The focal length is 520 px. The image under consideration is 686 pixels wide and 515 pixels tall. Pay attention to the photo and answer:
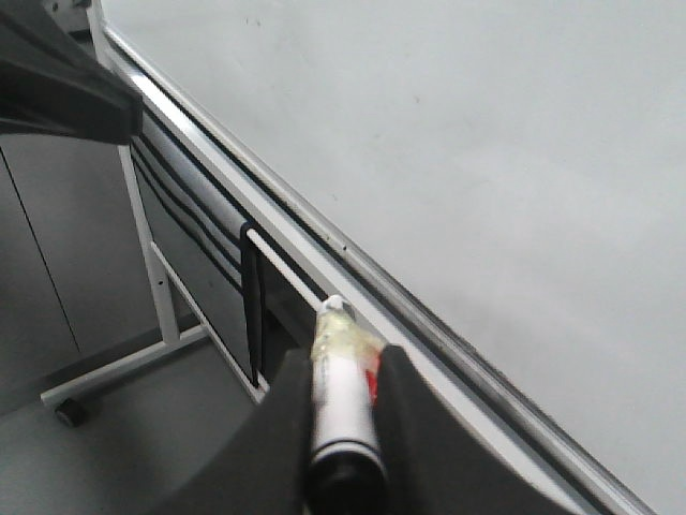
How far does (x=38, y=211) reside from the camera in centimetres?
93.9

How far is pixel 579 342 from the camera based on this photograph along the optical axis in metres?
0.25

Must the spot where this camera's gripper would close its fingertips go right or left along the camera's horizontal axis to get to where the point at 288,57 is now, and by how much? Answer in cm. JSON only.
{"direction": "left", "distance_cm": 4.2}

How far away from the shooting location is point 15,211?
0.92 meters

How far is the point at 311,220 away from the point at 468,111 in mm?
202

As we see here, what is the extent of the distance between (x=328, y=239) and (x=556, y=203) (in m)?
0.21

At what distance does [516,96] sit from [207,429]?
1.17 meters

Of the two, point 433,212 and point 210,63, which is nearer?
point 433,212

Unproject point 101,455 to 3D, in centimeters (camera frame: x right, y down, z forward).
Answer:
(-53.8, 45.7, 115.9)

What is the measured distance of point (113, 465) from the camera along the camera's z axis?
1.14m

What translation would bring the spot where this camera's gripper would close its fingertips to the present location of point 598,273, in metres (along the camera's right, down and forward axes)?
(0.108, -0.020, 0.112)

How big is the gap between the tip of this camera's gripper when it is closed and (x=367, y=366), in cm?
1.0

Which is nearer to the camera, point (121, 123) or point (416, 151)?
point (121, 123)

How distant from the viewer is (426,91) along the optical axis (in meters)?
0.28

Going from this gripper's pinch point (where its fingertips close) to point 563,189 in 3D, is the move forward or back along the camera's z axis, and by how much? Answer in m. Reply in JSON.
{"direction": "forward", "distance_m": 0.112}

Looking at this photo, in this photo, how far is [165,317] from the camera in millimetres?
1249

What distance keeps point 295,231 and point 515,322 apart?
245 mm

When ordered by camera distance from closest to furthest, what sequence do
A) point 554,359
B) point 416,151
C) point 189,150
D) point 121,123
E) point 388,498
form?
point 388,498 → point 121,123 → point 554,359 → point 416,151 → point 189,150

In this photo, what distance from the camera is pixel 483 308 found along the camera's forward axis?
298 mm

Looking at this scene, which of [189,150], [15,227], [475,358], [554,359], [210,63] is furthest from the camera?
[15,227]

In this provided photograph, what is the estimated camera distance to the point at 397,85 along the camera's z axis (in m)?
0.29

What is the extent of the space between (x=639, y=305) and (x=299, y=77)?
0.26 m

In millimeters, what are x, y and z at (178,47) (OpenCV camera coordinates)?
(-177, -208, 553)

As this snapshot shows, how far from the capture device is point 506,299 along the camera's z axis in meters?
0.28

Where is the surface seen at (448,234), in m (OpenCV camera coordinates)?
(0.058, -0.007, 0.301)

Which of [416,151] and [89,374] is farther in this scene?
[89,374]

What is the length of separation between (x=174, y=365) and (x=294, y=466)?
1.38 meters
